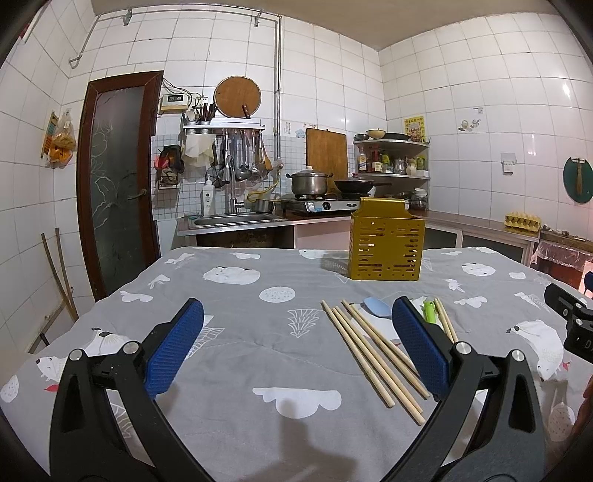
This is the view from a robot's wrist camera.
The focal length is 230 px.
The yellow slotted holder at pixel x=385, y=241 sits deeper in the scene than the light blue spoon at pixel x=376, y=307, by 10 centimetres.
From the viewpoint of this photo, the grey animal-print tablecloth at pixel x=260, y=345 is 25 centimetres away.
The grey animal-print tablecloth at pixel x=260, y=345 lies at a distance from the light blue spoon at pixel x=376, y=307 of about 19 centimetres.
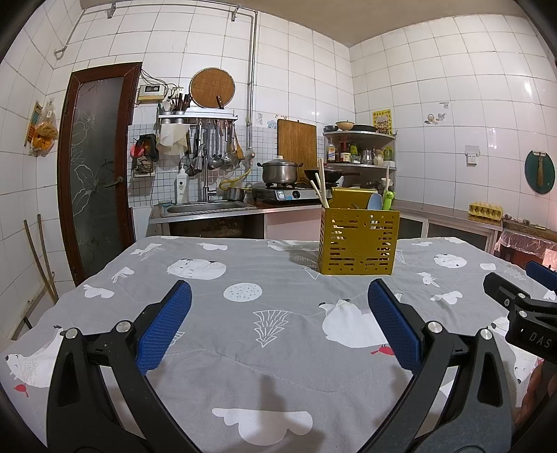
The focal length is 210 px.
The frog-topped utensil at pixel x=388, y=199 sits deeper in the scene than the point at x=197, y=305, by 14 centimetres.
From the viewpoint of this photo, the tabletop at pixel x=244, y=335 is 23 centimetres away.
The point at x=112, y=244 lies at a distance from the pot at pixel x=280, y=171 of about 137 centimetres.
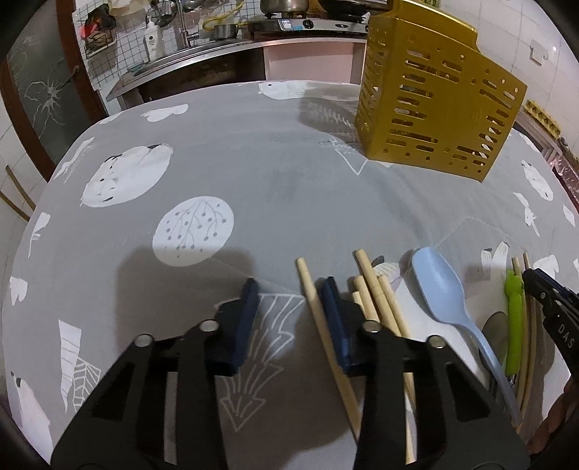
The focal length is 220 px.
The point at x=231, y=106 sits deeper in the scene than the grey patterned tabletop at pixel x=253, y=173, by 7 centimetres.
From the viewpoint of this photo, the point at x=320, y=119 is 22 centimetres away.
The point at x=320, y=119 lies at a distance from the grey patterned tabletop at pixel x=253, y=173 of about 11 centimetres.
